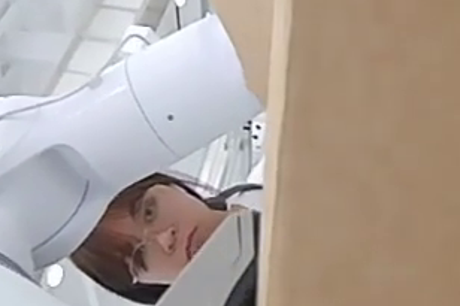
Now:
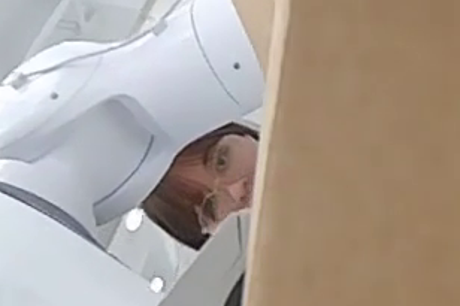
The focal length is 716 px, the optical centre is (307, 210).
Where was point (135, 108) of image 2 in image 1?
[73, 157]
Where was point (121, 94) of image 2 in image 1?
[60, 144]
